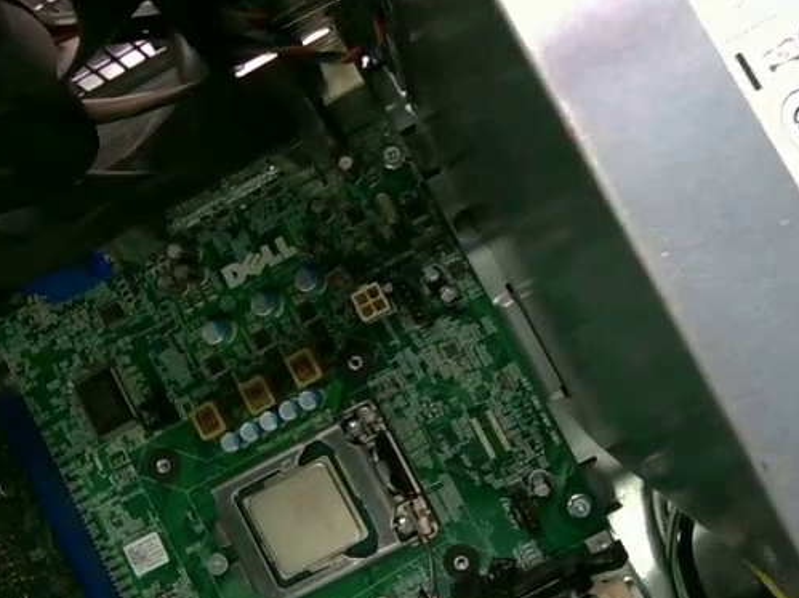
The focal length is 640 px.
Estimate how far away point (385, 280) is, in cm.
21.4
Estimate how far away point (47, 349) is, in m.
0.22
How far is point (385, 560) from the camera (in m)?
0.21
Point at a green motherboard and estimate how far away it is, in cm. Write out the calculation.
Pixel: (295, 424)
Opposite edges: (86, 526), (497, 313)
Apparent size = √((497 − 86)² + (526 − 313)²) = 463 px
Physical size ≈ 15.9 cm
Distance from the camera = focal length × physical size ÷ apparent size = 640 × 15.9 ÷ 463 = 22.0 cm
